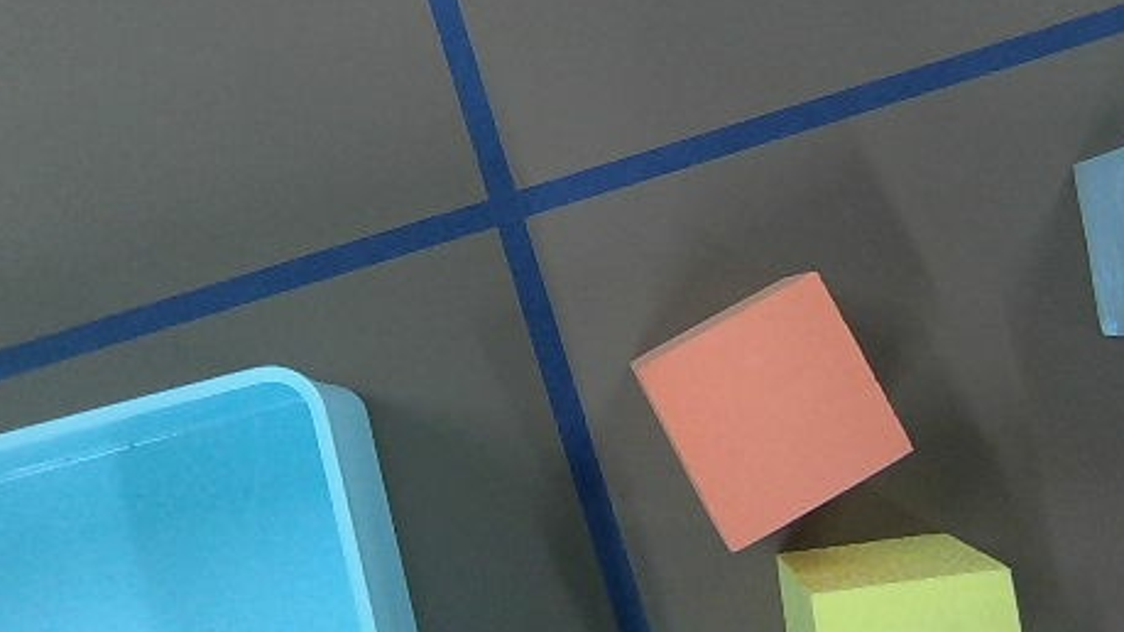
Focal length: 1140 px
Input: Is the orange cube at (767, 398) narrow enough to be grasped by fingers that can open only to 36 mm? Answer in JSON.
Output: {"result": false}
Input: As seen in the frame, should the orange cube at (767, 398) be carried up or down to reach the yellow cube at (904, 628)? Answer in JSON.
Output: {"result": "down"}
